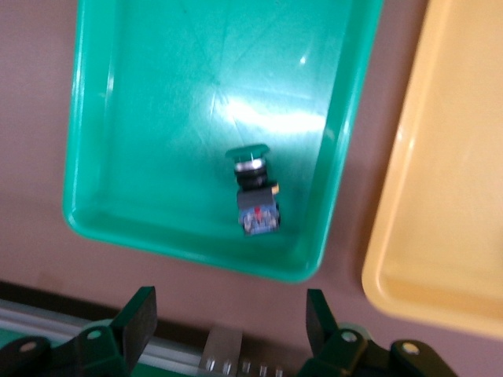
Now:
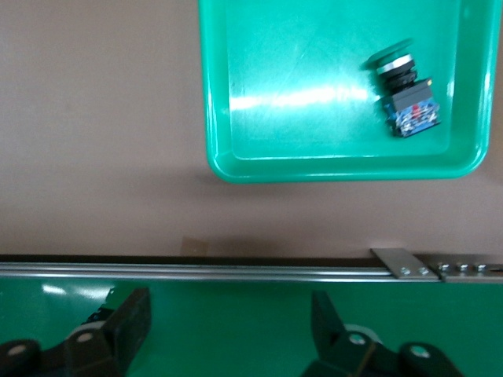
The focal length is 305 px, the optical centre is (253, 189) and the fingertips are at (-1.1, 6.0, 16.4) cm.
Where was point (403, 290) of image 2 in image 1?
out of view
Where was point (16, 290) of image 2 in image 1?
out of view
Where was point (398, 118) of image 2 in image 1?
[241, 216]
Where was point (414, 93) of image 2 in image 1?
[258, 197]
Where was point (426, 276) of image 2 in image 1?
[226, 375]
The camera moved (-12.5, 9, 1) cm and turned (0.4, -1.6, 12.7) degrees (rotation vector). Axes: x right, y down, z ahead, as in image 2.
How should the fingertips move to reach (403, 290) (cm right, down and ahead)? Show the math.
Same point in image 1: out of view, so can't triangulate
Depth by eye ≈ 24.8 cm
Right of the camera = (x − centre x) × depth ÷ focal length = (403 − 253) × 24.8 ÷ 305 = 12.2 cm
Down from the camera = (y − centre y) × depth ÷ focal length = (290 − 189) × 24.8 ÷ 305 = 8.2 cm
From the fingertips = (right, down, depth) − fingertips = (12.2, 8.2, 24.8) − (-1.1, 6.0, 16.4) = (13.3, 2.2, 8.4) cm
Would the fingertips close on that exact spot? no
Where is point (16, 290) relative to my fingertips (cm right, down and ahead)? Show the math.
Same point in image 1: out of view, so can't triangulate
Depth by eye ≈ 28.0 cm
Right of the camera ≈ -22.0 cm
Down from the camera ≈ 9.4 cm
From the fingertips = (right, down, depth) − fingertips = (-22.0, 9.4, 28.0) − (-1.1, 6.0, 16.4) = (-20.9, 3.4, 11.6) cm
Would the fingertips close on that exact spot? no
